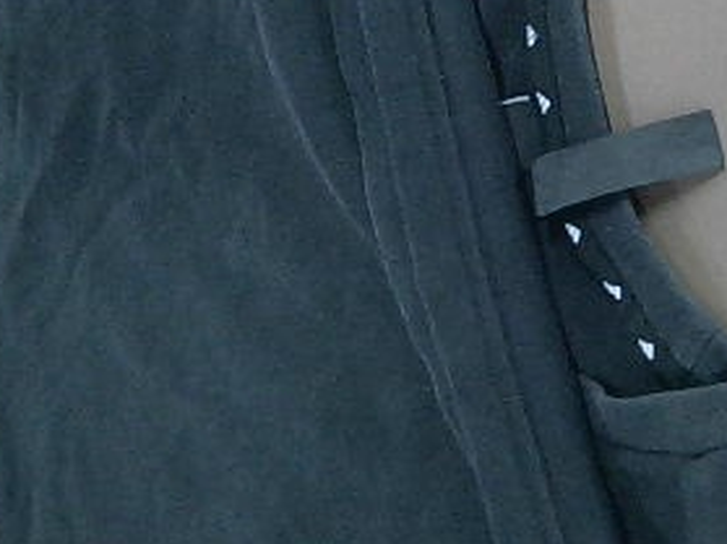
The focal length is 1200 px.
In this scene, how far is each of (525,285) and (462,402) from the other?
1.57 inches

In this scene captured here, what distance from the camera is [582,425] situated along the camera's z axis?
32.1cm

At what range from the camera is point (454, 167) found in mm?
344

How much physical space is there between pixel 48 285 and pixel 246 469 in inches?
5.09

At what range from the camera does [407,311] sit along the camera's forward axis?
359 millimetres

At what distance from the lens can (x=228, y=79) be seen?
1.376 feet

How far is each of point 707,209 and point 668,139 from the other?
0.021 metres

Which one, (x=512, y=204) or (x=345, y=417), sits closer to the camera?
(x=512, y=204)

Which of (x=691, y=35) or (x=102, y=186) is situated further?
(x=102, y=186)

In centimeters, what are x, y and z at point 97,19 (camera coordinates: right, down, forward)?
(-10.0, -9.6, 47.3)

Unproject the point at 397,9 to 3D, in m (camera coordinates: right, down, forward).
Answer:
(0.010, -0.077, 0.350)

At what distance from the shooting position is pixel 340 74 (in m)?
0.370

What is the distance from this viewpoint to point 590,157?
31.8cm

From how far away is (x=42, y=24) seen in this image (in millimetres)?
497

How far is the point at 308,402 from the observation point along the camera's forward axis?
0.398 metres

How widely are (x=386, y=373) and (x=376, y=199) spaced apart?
5.4 centimetres

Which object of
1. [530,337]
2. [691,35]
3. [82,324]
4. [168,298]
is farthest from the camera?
[82,324]

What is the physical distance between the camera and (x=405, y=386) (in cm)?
36.7

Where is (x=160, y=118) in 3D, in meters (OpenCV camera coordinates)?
(-0.072, -0.056, 0.447)

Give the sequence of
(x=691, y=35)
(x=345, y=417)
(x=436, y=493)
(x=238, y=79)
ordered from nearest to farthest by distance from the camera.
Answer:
(x=691, y=35) → (x=436, y=493) → (x=345, y=417) → (x=238, y=79)

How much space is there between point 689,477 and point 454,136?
11.6 centimetres

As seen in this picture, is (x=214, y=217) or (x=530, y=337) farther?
(x=214, y=217)

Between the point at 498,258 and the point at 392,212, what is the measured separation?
0.042 m
